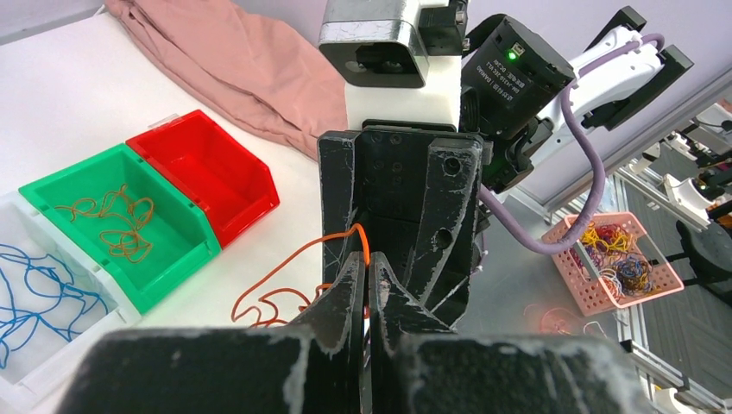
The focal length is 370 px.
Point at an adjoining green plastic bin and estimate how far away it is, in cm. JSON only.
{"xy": [179, 233], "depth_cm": 51.2}
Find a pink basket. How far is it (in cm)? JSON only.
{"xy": [590, 292], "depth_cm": 75.5}
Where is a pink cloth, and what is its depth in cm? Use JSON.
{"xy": [237, 58], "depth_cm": 73.4}
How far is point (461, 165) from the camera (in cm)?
16.0
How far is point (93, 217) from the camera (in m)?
0.477
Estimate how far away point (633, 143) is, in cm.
75.5
